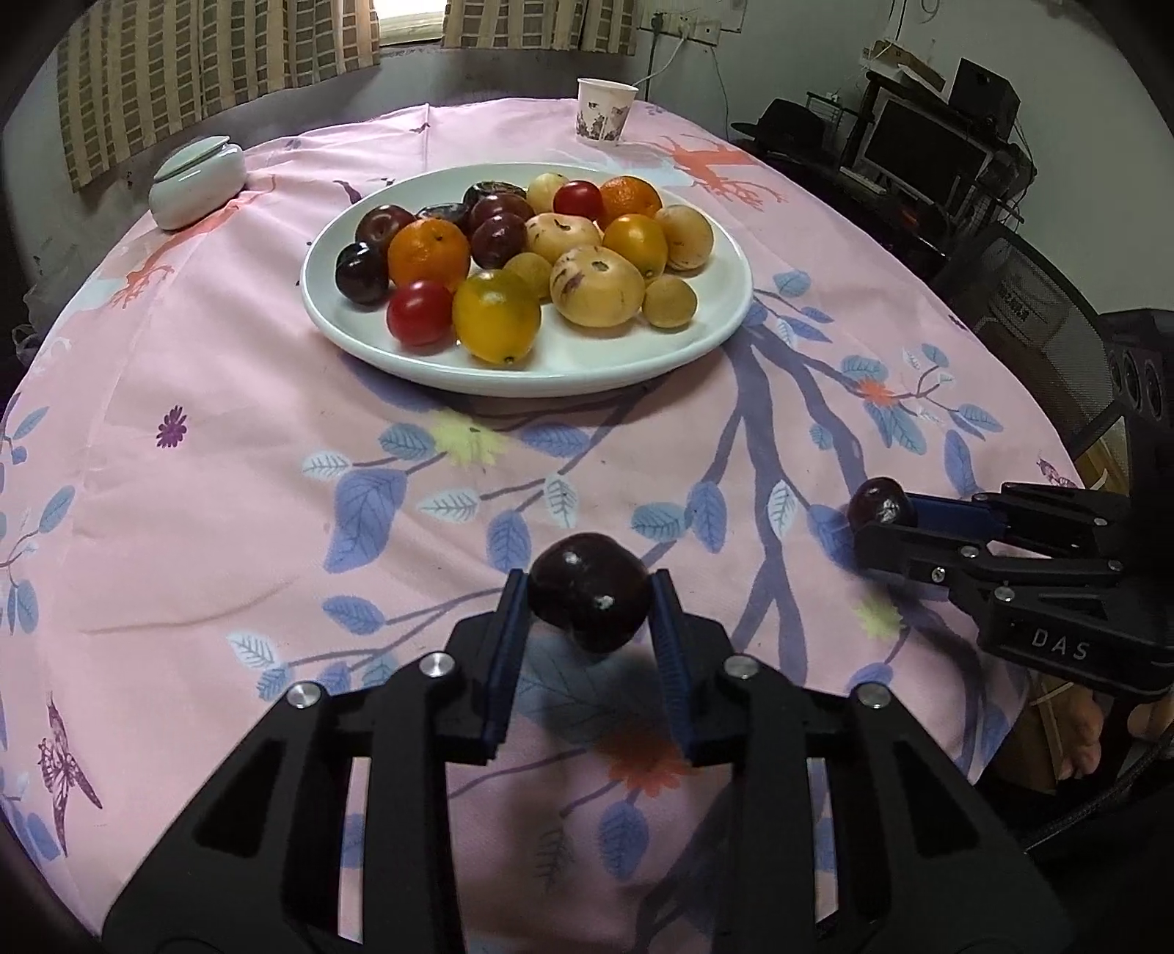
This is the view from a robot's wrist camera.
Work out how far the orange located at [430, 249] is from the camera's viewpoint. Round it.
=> It's roughly 8 inches from the lens.
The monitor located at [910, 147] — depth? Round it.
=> Roughly 34 inches.
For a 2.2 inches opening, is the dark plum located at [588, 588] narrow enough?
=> yep
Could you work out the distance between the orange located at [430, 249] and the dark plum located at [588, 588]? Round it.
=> That's roughly 7 inches.
